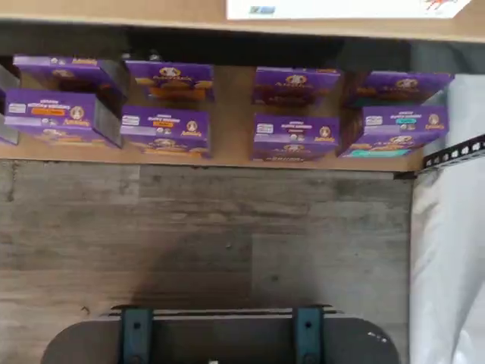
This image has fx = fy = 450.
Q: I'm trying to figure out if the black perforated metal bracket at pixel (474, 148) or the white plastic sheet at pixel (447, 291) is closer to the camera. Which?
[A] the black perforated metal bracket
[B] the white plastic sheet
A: [A] the black perforated metal bracket
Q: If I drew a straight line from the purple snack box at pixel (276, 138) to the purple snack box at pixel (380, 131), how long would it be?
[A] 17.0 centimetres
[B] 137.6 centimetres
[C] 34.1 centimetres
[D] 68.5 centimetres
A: [A] 17.0 centimetres
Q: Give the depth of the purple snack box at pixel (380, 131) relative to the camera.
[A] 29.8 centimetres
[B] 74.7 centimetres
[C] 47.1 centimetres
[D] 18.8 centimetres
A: [B] 74.7 centimetres
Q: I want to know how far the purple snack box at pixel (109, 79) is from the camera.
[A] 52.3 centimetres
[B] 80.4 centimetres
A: [B] 80.4 centimetres
